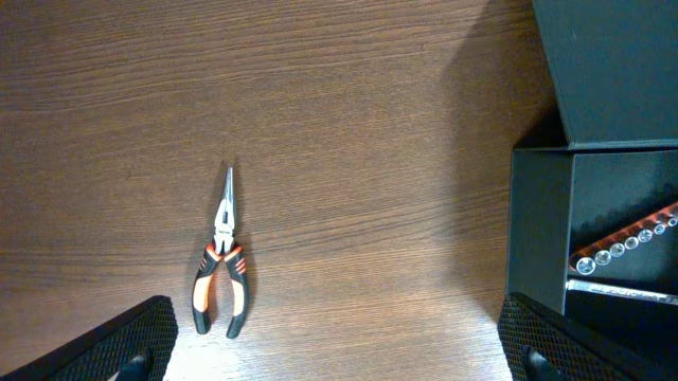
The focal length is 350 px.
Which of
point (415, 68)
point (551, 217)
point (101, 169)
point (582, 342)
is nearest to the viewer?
point (582, 342)

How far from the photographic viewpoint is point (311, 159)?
320 mm

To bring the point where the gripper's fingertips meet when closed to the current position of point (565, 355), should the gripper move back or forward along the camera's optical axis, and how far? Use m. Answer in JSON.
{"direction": "back", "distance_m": 0.026}

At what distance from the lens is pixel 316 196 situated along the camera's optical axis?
12.80 inches

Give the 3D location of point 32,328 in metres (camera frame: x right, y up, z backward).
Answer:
(-0.318, -0.143, -0.353)

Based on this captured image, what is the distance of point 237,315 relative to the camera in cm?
32.7

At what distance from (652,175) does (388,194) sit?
241mm

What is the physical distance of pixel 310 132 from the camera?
12.47 inches

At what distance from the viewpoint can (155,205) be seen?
331 millimetres

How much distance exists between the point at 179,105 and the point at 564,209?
332 mm

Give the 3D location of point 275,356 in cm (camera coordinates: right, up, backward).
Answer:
(-6.5, -16.9, -35.0)

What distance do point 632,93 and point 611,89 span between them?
0.01 m

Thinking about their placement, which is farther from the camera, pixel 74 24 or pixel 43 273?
pixel 43 273

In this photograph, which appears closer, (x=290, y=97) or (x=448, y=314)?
(x=290, y=97)

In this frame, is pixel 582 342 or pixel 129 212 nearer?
pixel 582 342

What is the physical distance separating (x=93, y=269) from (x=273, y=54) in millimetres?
277

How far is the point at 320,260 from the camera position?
33.4 centimetres

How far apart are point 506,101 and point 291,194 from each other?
21.4cm

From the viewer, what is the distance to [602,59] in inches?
9.88

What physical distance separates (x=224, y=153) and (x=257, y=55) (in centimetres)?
9.5

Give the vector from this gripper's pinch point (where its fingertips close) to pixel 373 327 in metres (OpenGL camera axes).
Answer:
(0.034, -0.103, -0.247)

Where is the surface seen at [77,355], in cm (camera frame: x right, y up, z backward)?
(-4.8, -3.0, -6.2)

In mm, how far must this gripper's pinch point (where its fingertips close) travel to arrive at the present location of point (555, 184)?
233

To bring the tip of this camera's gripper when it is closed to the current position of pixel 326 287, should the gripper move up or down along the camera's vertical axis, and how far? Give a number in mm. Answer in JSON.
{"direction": "down", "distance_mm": 61}

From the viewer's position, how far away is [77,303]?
347 mm

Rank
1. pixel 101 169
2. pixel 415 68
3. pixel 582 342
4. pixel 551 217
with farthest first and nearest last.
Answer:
1. pixel 101 169
2. pixel 415 68
3. pixel 551 217
4. pixel 582 342

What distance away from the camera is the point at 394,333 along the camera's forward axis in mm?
343
